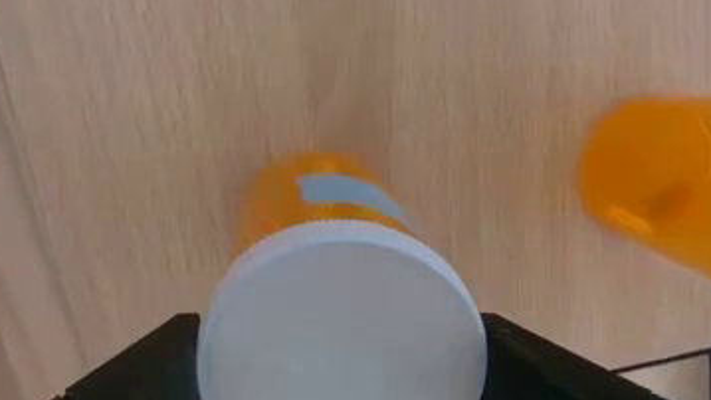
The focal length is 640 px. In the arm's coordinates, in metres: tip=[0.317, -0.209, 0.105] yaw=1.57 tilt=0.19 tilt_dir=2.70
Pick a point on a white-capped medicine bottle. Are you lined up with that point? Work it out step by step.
White-capped medicine bottle: at (337, 343)
Going straight down, the gripper lands at: (344, 336)
Offset right in the image ≈ -0.003 m
Offset up in the image ≈ 0.004 m
Image right, in the arm's axes = (cos(yaw), sin(yaw)) = (cos(1.57), sin(1.57)) = (0.001, 1.000)
Image up, in the arm's axes = (-sin(yaw), cos(yaw)) = (-1.000, 0.001)
Move = offset right * image right + offset up * image up = -0.003 * (0.001, 1.000) + 0.004 * (-1.000, 0.001) = (-0.004, -0.003) m
Goal = tip + move = (0.317, -0.209) + (-0.004, -0.003) = (0.313, -0.212) m
Distance to move = sqrt((-0.004)^2 + (-0.003)^2) = 0.005 m
Lined up (within 0.02 m)? 0.005 < 0.02, so yes
